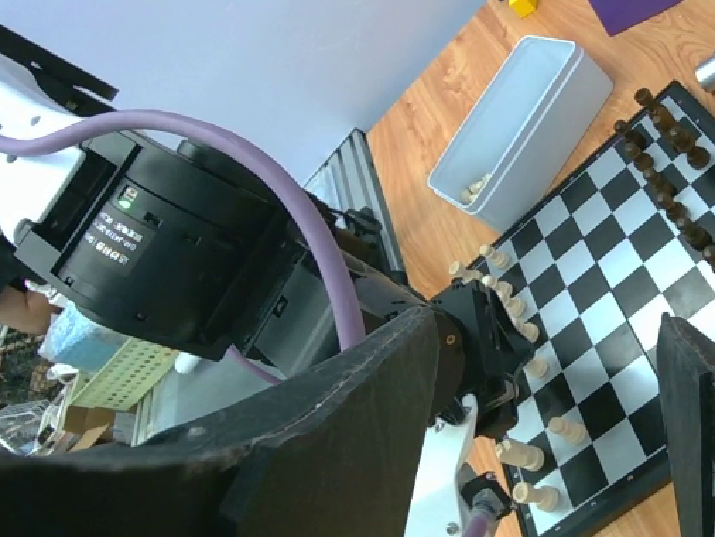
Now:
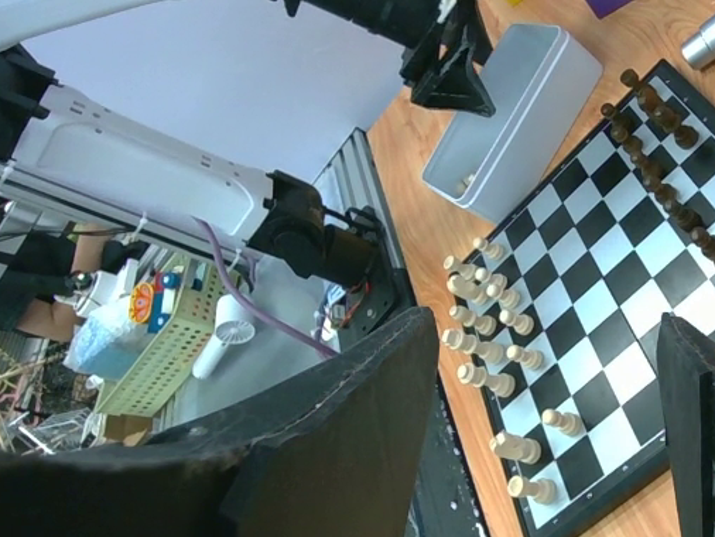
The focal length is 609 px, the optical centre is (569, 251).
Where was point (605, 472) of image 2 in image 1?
[609, 481]
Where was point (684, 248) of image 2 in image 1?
[694, 265]
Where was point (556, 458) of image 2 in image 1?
[559, 466]
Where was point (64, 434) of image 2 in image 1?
[19, 425]
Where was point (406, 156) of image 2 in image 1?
[407, 159]
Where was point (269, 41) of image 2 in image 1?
[275, 30]
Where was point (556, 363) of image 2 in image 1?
[561, 372]
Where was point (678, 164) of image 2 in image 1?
[689, 183]
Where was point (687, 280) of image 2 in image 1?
[696, 296]
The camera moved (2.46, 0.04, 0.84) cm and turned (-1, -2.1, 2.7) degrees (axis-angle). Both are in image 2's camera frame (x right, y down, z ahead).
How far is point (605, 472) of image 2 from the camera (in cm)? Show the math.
Same point in image 1: (609, 481)
Lens distortion: small
With the camera's turn undone = (609, 481) rotated by (1, 2.1, -2.7) degrees = (642, 467)
Parallax in x = 642 - 605 = 37 px
Pixels from centre = 642 - 569 = 73 px
Depth = (focal length * move right - pixels from centre * move ahead) / parallax = (609 * 2.46 - 73 * 0.84) / 37 = (1498.14 - 61.32) / 37 = 1436.82 / 37 = 38.8 cm
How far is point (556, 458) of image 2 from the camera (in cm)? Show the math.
Same point in image 1: (559, 466)
Lens distortion: small
With the camera's turn undone = (559, 466) rotated by (1, 2.1, -2.7) degrees = (591, 454)
Parallax in x = 591 - 556 = 35 px
Pixels from centre = 591 - 569 = 22 px
Depth = (focal length * move right - pixels from centre * move ahead) / parallax = (609 * 2.46 - 22 * 0.84) / 35 = (1498.14 - 18.48) / 35 = 1479.66 / 35 = 42.3 cm
